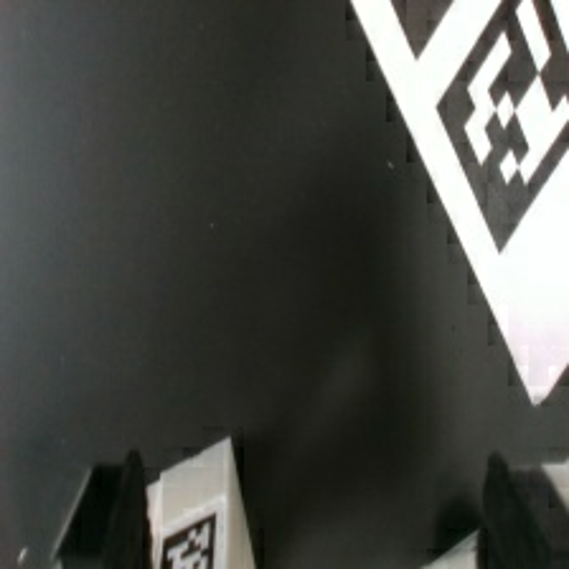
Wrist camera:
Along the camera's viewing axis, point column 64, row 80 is 0.141 meters out.
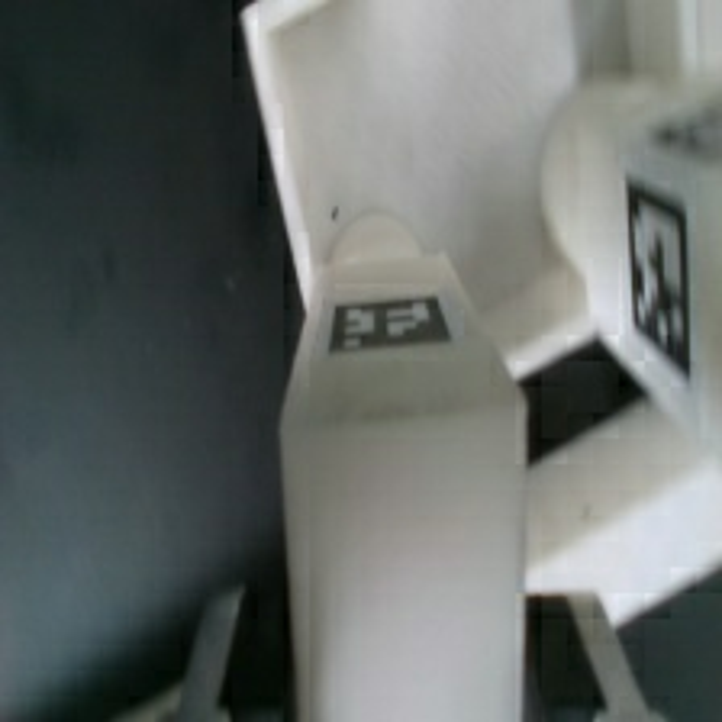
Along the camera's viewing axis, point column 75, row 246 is 0.150 meters out.
